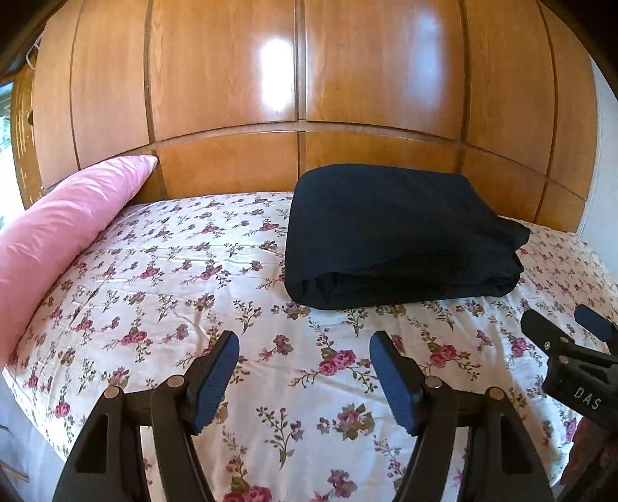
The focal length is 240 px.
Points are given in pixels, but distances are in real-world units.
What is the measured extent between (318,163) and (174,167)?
37.7 cm

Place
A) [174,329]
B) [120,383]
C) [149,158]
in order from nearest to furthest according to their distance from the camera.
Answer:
1. [120,383]
2. [174,329]
3. [149,158]

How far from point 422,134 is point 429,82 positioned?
0.13 meters

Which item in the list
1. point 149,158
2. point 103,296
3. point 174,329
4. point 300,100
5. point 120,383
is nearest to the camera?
point 120,383

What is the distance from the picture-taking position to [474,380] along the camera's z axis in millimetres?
150

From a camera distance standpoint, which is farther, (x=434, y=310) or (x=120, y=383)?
(x=434, y=310)

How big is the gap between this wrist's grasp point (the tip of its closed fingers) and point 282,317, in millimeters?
98

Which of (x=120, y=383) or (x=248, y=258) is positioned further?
(x=248, y=258)

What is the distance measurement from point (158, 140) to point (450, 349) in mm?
725

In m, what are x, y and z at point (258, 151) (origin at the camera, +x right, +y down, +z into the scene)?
(-0.102, -0.261, 0.489)

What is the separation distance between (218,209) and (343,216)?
31.7 cm

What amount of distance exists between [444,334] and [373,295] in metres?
0.08

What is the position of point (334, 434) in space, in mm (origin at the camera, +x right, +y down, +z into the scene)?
(21, 115, 133)

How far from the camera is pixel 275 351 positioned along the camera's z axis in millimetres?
194

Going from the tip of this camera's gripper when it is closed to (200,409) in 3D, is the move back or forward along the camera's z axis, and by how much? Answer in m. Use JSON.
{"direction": "back", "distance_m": 0.067}

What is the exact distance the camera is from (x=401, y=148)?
0.45 m

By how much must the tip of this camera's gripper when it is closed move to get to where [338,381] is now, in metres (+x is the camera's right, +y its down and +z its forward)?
(0.027, 0.055, 0.038)

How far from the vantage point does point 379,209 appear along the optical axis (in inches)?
8.64

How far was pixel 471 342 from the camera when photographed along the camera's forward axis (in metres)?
0.18

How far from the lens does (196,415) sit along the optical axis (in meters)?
0.06

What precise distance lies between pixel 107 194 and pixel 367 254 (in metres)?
0.53

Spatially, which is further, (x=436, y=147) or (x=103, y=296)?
(x=436, y=147)

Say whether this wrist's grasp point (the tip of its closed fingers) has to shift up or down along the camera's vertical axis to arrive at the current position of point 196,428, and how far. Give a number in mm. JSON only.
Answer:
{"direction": "down", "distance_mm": 18}

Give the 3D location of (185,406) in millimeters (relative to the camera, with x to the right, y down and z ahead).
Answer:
(-40, 48, 63)

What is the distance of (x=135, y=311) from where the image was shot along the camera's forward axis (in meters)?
0.23

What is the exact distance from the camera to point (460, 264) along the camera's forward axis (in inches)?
7.25

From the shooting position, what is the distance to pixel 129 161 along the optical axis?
444 millimetres
